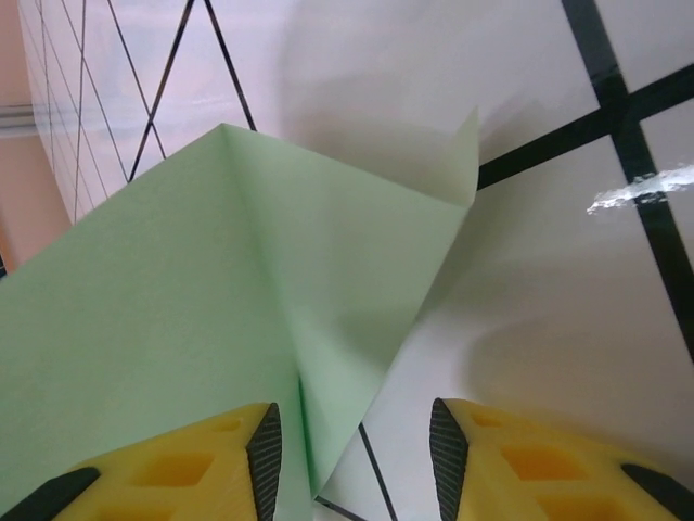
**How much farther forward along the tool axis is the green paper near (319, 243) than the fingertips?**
4 cm

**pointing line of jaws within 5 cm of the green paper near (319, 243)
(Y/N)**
Y

